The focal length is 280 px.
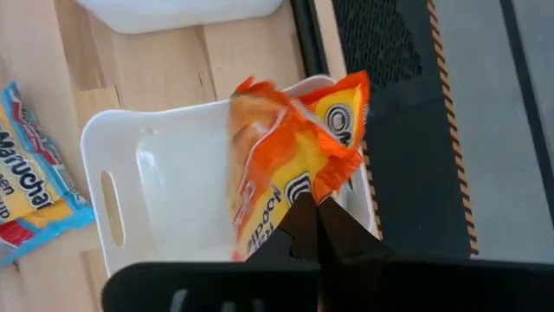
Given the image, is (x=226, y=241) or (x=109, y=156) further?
(x=226, y=241)

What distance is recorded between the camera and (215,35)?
0.934 ft

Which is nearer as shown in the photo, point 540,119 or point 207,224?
point 207,224

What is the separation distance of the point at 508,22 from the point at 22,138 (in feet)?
6.163

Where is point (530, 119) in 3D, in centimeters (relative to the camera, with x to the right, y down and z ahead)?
(123.2, -19.0, 135.6)

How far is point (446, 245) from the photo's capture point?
3.959ft

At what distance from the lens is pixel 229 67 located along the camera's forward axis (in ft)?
0.939

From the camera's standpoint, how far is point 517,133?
134.0 centimetres

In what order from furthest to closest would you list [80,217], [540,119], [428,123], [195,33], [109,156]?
[540,119], [428,123], [195,33], [80,217], [109,156]

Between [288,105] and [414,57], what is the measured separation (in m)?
0.608

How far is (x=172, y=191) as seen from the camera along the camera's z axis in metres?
0.268

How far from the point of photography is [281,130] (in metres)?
0.131

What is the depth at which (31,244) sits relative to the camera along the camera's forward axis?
23.7 centimetres

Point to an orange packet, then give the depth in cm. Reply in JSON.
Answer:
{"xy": [286, 178], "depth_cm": 12.3}

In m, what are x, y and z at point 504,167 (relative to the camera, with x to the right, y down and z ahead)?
(1.073, 0.047, 1.318)

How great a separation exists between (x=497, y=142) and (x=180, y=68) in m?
1.545

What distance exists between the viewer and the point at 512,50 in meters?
1.361

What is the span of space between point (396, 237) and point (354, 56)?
0.853 meters
